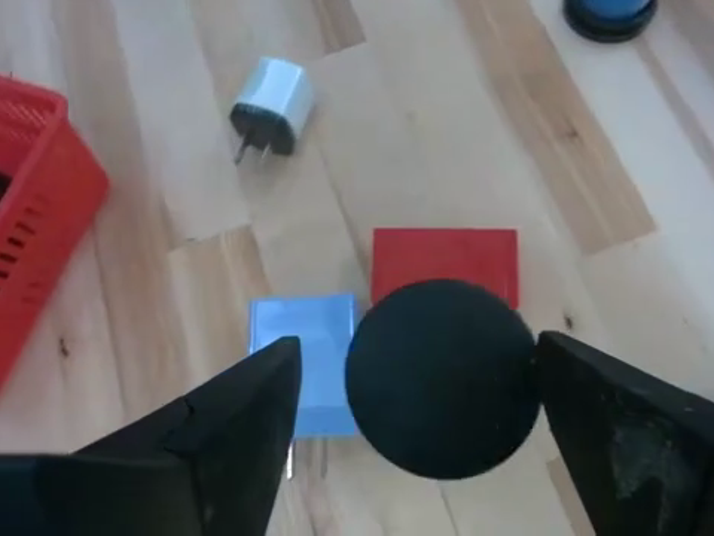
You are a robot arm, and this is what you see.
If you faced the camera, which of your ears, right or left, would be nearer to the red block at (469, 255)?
left
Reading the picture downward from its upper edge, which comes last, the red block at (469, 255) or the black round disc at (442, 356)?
the black round disc
